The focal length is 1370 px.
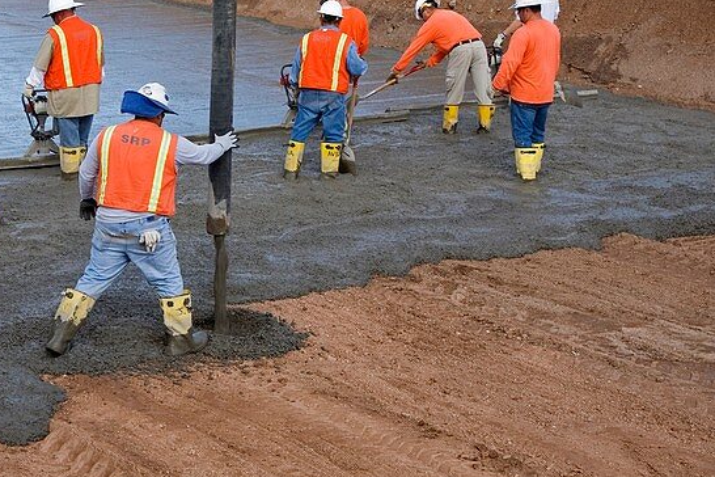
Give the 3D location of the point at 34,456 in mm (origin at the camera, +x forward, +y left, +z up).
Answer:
(7391, 1753, -1186)

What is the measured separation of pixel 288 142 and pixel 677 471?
7758 millimetres

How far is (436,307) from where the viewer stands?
10.2m

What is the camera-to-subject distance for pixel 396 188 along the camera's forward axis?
535 inches

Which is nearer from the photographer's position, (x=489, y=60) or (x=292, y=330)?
(x=292, y=330)

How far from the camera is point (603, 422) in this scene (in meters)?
8.32

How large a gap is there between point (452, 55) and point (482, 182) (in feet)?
8.90

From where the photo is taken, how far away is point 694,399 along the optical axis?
8.80m

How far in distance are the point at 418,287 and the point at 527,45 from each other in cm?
407

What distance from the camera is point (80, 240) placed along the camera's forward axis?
36.8 feet

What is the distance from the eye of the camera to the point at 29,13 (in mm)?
23694

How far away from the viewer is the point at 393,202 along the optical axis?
13.1m

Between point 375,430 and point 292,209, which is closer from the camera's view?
point 375,430

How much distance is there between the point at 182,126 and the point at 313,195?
2.99 metres

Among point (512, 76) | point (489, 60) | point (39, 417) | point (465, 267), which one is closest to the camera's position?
point (39, 417)

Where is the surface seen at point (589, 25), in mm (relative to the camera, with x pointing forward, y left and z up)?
(21201, -3548, 3264)

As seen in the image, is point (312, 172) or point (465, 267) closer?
point (465, 267)

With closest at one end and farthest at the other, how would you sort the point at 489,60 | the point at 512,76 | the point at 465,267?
1. the point at 465,267
2. the point at 512,76
3. the point at 489,60

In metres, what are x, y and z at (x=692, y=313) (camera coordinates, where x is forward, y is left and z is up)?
(10.42, -2.47, -0.55)

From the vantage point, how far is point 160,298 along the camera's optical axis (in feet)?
29.7

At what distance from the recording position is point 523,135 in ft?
45.9

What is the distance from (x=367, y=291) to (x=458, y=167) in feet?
14.5

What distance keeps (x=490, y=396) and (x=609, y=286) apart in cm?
266
